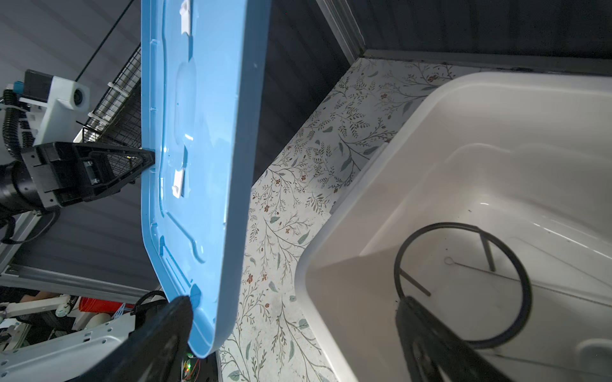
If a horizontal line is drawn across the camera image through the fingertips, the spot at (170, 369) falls below it.
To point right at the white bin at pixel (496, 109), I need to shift 16.9 cm right and 6.1 cm up.
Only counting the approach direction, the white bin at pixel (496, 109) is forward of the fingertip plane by 12.0 cm.
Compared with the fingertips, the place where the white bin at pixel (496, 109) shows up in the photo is higher.
